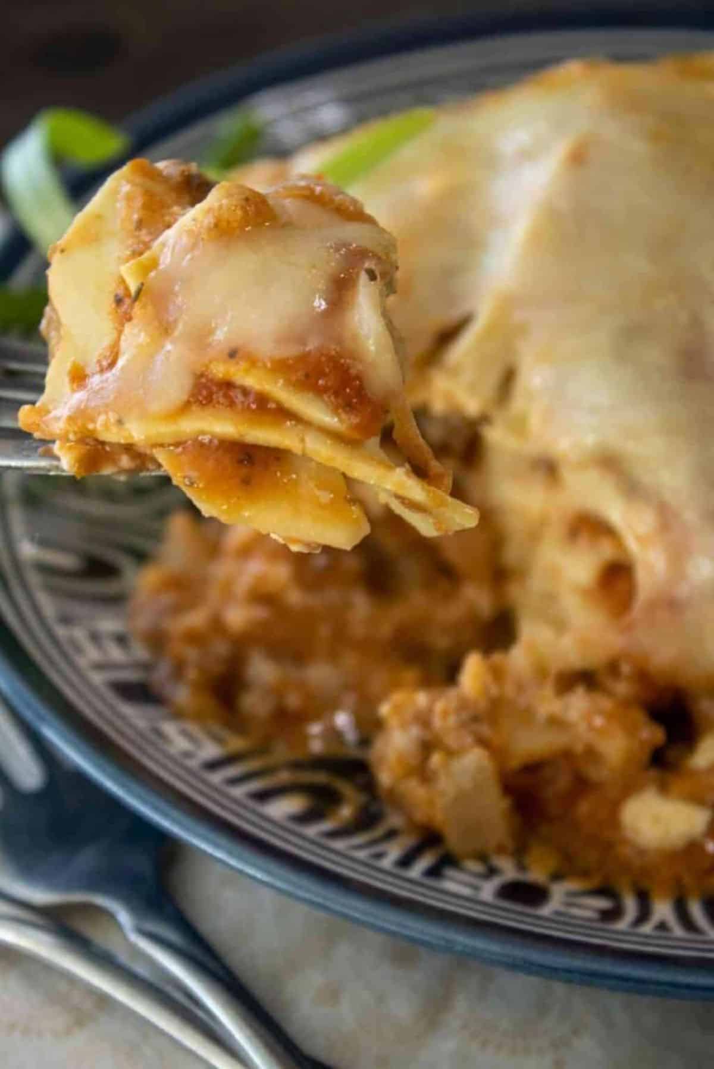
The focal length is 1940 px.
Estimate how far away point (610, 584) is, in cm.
35.7
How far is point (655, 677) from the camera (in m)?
0.346
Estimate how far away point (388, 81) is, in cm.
48.4
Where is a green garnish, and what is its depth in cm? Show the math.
Location: (375, 145)
Opposite edges: (325, 178), (432, 108)
Size in pixels = sqrt((432 - 325)^2 + (178 - 108)^2) = 128 px
Actual size: about 2.6 cm
Depth = focal length * actual size / size in pixels = 1940 * 2.6 / 128 = 39.4 cm
